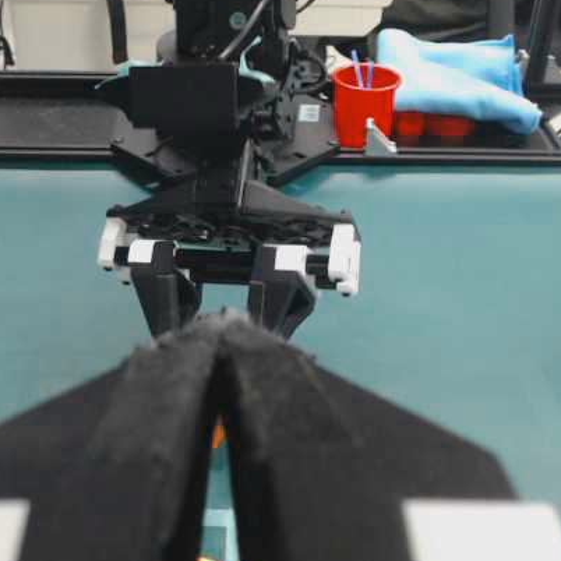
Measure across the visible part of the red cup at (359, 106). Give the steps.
Actual size ~ 5.5 cm
Endpoints: (332, 106), (394, 106)
Apparent size = 394 - 332 = 62 px
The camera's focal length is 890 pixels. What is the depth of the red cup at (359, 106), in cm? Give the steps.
Distance = focal length * actual size / apparent size = 890 * 5.5 / 62 = 79.0 cm
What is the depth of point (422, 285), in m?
0.637
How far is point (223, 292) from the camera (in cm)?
62.7
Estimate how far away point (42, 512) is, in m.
0.060
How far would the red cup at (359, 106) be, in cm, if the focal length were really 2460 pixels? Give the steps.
Distance = focal length * actual size / apparent size = 2460 * 5.5 / 62 = 218.2 cm
